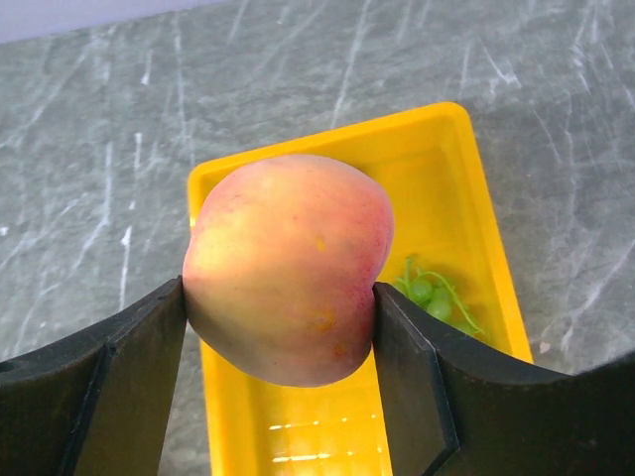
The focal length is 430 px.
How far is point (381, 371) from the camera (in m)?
0.131
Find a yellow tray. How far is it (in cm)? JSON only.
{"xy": [286, 430], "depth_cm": 38.2}
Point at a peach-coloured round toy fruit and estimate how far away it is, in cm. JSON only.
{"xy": [289, 247], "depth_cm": 12.1}
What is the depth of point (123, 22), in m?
0.541
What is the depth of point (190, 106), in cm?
48.6
